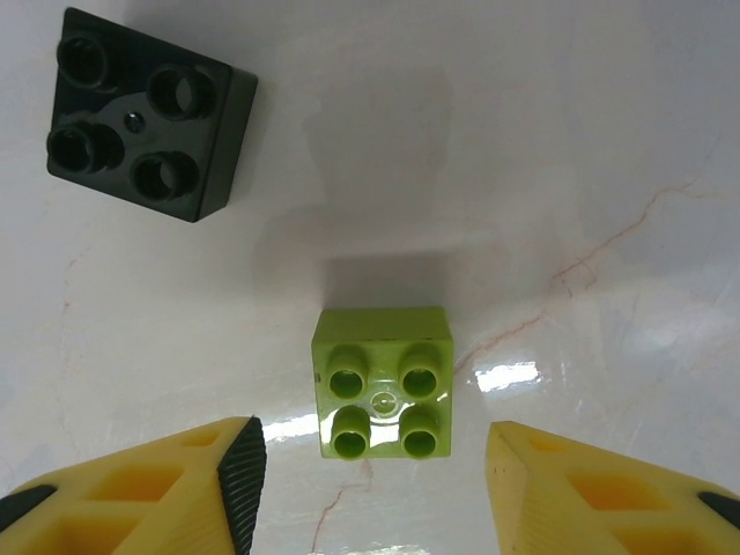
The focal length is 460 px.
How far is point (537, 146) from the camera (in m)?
0.103
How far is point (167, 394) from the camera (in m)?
0.128
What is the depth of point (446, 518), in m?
0.139
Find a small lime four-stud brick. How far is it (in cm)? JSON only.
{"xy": [382, 386], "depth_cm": 10.2}
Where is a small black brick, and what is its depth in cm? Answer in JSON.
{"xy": [146, 115], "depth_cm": 8.6}
